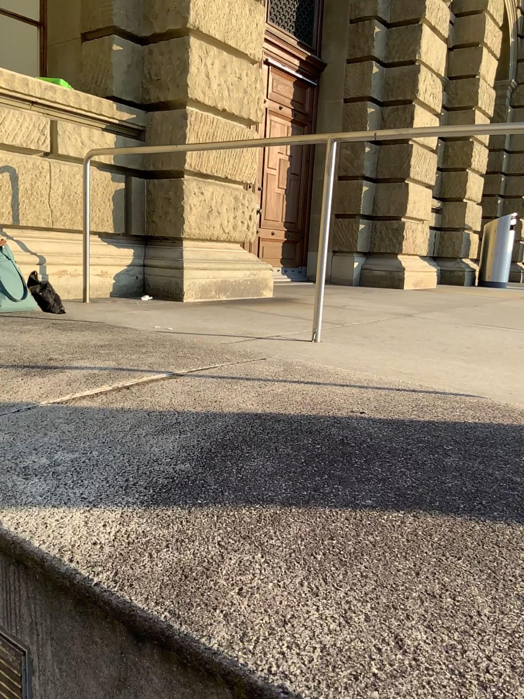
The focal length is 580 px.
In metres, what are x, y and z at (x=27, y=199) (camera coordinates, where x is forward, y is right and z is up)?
(3.84, -1.55, 0.94)

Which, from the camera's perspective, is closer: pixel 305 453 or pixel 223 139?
pixel 305 453

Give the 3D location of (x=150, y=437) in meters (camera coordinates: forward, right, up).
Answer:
(1.23, -0.23, -0.20)

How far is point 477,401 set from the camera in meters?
1.76

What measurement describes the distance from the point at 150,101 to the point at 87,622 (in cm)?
440

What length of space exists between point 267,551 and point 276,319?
2.97 metres

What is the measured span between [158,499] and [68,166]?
147 inches

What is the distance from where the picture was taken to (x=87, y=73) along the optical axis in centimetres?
459

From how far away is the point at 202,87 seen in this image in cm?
455

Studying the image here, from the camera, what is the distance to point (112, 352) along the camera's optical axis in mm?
2061

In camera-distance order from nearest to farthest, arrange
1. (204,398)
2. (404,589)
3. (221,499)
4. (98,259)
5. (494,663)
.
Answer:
(494,663) → (404,589) → (221,499) → (204,398) → (98,259)

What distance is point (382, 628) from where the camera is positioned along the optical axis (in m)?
0.66

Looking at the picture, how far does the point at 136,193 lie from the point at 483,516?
4297mm

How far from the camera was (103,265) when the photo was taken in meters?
4.38

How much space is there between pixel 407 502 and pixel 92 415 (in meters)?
0.75

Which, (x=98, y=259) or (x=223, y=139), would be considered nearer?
(x=98, y=259)

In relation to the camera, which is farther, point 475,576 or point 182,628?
point 475,576

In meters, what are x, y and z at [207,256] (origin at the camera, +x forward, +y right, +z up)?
(4.66, -0.43, 0.68)

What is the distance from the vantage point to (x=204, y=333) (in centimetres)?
278

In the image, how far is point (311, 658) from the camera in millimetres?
617

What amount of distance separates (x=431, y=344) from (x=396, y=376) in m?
1.15

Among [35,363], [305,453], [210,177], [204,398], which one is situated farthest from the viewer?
[210,177]

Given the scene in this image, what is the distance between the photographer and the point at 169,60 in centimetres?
449
